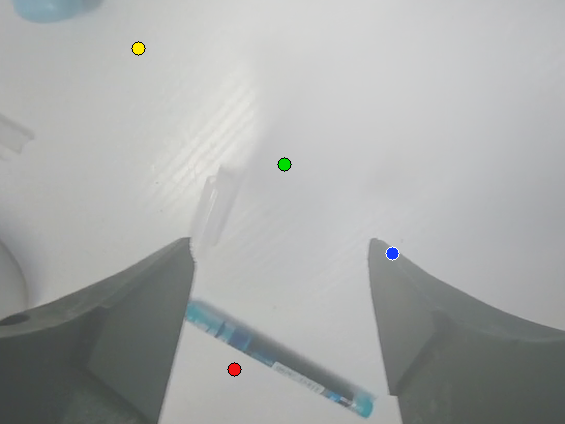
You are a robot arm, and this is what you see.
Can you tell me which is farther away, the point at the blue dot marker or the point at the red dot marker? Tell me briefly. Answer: The point at the red dot marker is further away.
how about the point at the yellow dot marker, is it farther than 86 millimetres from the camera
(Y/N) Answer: Y.
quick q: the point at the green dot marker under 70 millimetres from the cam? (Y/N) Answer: N.
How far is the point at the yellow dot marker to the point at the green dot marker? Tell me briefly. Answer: 74 millimetres
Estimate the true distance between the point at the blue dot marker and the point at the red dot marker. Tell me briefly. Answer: Looks like 138 millimetres.
